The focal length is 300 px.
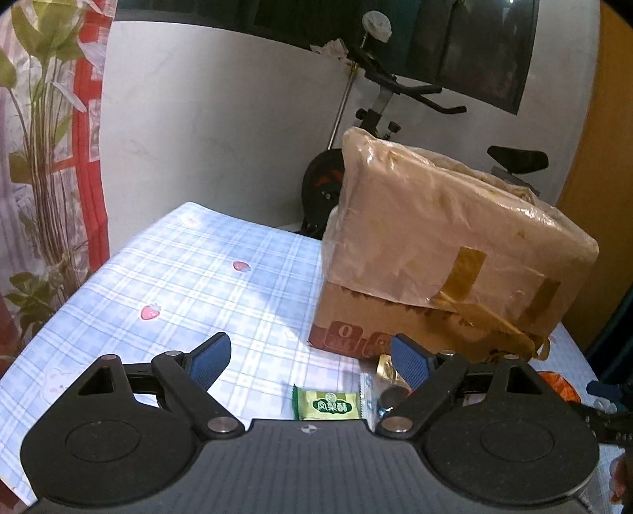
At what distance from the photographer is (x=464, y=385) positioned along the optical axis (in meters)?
0.084

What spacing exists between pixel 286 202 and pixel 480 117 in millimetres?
1089

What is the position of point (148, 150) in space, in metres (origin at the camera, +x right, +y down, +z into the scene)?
(-0.589, -0.430, 0.906)

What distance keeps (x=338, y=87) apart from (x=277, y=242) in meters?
1.297

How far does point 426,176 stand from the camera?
0.696ft

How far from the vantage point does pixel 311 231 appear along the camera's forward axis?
1549 mm

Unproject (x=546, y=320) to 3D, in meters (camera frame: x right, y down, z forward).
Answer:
(0.274, 0.061, 0.255)

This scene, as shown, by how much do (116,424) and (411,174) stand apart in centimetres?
23.3

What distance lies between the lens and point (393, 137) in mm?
1366

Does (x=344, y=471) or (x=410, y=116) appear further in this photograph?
(x=410, y=116)

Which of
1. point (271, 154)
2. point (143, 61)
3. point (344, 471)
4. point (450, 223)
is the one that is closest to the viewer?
point (344, 471)

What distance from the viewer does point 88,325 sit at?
271mm

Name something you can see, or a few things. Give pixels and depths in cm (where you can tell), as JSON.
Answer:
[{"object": "cardboard box", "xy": [443, 252], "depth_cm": 24.0}, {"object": "checked tablecloth", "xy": [190, 276], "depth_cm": 39.1}, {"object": "gold wrapper", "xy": [389, 373]}, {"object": "exercise bike", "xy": [373, 122], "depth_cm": 114.5}, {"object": "red patterned curtain", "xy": [50, 130]}, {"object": "small green packet", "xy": [327, 405], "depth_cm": 25.5}]

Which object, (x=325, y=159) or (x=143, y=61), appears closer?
(x=143, y=61)

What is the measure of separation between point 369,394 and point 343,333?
72mm

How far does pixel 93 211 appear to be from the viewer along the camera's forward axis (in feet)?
1.814

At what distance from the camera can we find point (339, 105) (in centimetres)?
147.0

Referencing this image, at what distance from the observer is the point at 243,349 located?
1.022 feet
